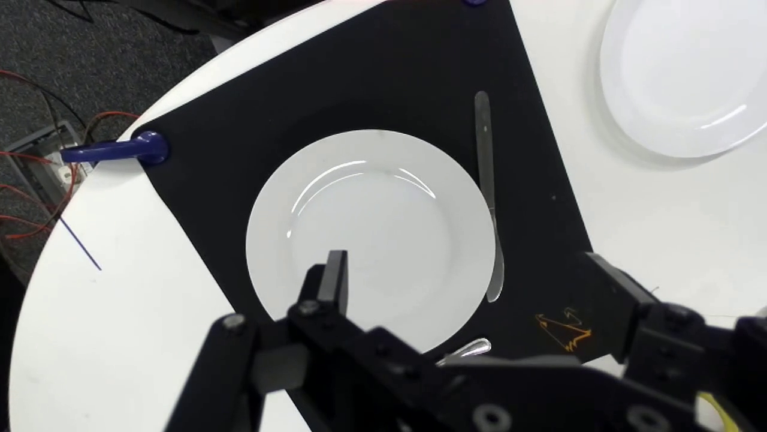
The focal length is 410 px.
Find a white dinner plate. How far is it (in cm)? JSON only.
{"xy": [383, 222], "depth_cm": 41.1}
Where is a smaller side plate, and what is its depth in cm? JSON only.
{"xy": [689, 72], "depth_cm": 37.6}
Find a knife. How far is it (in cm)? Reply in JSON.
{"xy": [487, 174], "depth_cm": 40.2}
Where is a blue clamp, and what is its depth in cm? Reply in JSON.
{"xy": [120, 150], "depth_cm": 37.0}
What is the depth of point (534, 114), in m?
0.388
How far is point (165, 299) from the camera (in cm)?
44.2
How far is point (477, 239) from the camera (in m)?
0.409
